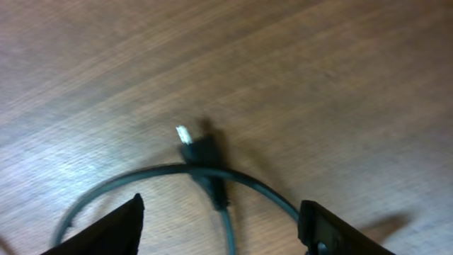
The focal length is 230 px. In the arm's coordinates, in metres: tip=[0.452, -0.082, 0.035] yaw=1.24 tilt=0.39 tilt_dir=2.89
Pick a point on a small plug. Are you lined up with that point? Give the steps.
Small plug: pixel (200, 151)
Spot straight below the gripper: (226, 182)
Error right in the picture ≈ -0.016 m
Error up in the picture ≈ 0.018 m
Picture right, in the arm's axes = (cos(yaw), sin(yaw)) = (cos(1.24), sin(1.24)) = (0.325, 0.946)
Picture up, in the arm's axes = (-sin(yaw), cos(yaw)) = (-0.946, 0.325)
Move = error right · picture right + error up · picture up = -0.016 · (0.325, 0.946) + 0.018 · (-0.946, 0.325) = (-0.022, -0.009) m
New position = tip + move = (0.452, -0.082) + (-0.022, -0.009) = (0.430, -0.091) m
Distance to move = √((-0.022)² + (-0.009)²) = 0.024 m
Lined up (within 0.02 m)? 0.024 ≥ 0.02, so no
